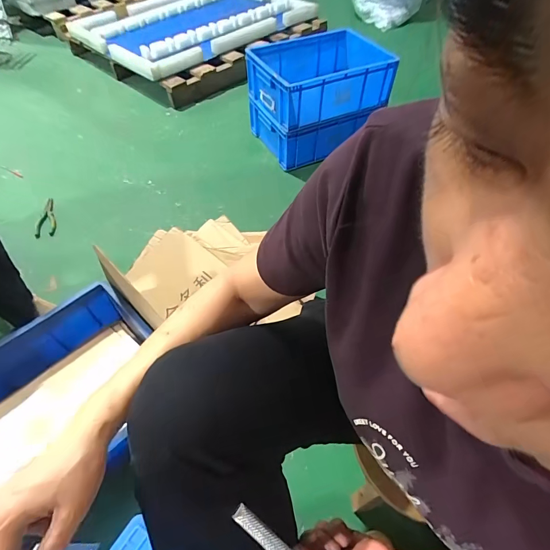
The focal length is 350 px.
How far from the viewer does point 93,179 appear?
5.535 ft

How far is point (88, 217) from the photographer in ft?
4.233

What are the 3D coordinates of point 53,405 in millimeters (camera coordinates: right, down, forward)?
(-487, 285, 760)

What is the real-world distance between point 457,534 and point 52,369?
91.8cm

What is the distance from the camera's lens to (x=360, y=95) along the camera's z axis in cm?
130.6

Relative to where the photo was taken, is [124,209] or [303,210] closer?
[303,210]

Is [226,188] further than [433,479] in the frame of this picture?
Yes

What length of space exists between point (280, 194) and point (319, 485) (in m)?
1.092

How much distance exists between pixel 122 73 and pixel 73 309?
1.802 metres

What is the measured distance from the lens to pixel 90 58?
7.560 ft

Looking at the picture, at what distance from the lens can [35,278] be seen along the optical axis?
1.104 m

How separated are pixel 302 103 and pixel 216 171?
19.07 inches

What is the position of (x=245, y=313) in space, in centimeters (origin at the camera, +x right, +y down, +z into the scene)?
(-3.6, 4.7, 42.6)

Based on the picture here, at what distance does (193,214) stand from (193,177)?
0.657ft

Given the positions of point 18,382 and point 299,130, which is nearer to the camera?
point 18,382

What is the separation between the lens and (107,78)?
2.135 m

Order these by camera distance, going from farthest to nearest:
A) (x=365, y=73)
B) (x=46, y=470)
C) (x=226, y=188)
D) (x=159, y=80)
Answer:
(x=159, y=80), (x=226, y=188), (x=365, y=73), (x=46, y=470)

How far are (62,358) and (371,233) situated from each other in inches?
36.10

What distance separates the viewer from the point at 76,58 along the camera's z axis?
7.392ft

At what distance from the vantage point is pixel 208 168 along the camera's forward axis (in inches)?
59.44

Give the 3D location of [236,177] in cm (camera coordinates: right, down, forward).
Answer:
(-16.6, -42.3, 150.5)

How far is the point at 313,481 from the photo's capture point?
770 mm

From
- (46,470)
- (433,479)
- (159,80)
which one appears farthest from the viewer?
(159,80)
